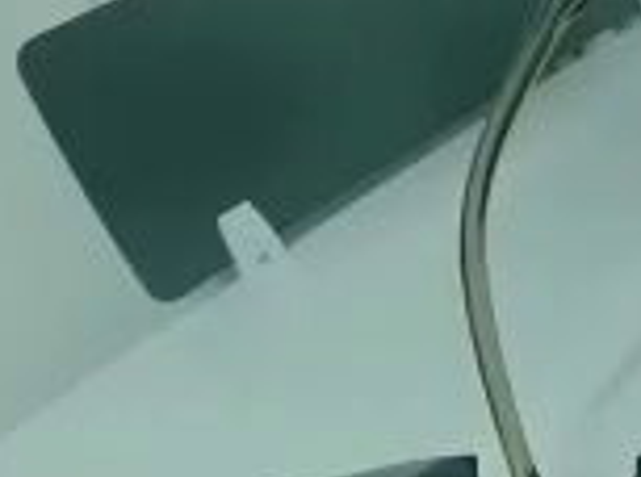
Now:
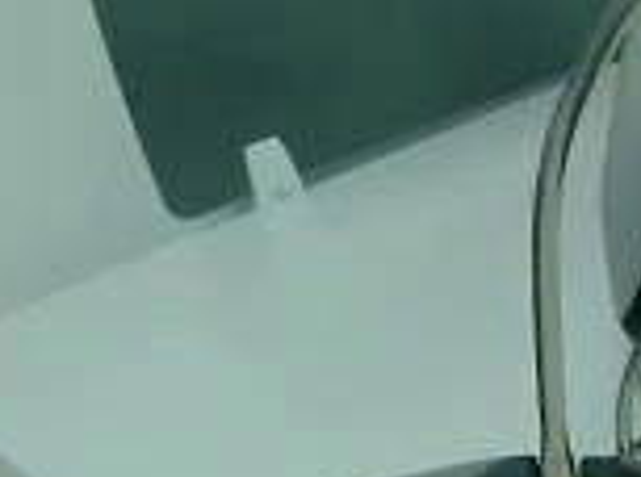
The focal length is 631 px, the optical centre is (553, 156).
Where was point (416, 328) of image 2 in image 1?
[423, 387]
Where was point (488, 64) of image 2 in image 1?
[450, 85]
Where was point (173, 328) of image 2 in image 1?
[179, 421]
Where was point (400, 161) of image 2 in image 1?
[378, 200]
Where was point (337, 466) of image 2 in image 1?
out of view
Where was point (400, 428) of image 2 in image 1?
out of view
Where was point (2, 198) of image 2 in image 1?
out of view
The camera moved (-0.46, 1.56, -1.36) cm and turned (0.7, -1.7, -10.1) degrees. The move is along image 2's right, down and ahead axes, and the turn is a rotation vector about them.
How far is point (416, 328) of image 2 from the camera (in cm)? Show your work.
Match in image 1: (423, 387)
Lens distortion: too large to triangulate
Estimated depth: about 28.8 cm
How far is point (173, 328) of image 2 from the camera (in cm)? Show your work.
Match in image 1: (179, 421)
Lens distortion: too large to triangulate
Estimated depth: about 34.4 cm
